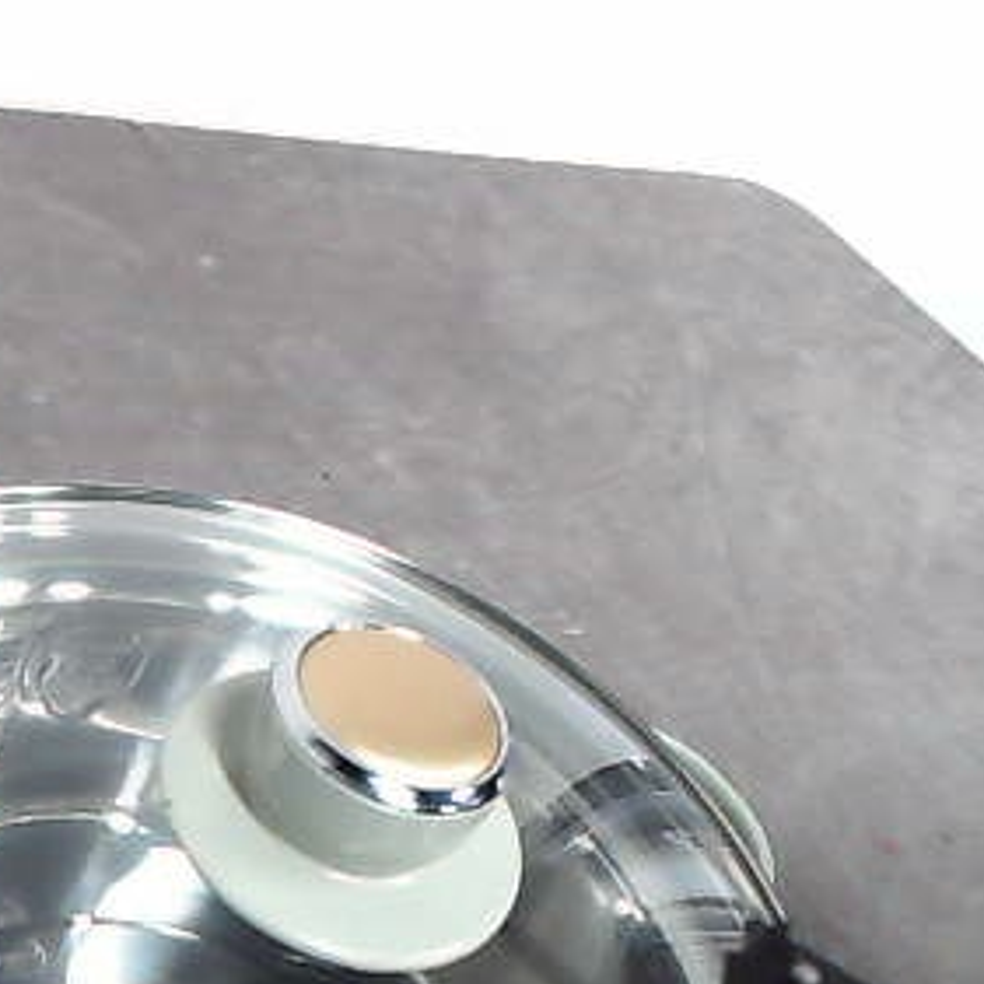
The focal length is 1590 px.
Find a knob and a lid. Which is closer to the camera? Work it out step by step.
Knob: pixel (376, 744), depth: about 25.6 cm
Lid: pixel (169, 978), depth: about 40.7 cm
Comparison: 25.6 < 40.7
Closer: knob
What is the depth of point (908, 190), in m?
1.17
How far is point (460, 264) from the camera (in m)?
0.85
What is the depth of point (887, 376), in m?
0.96
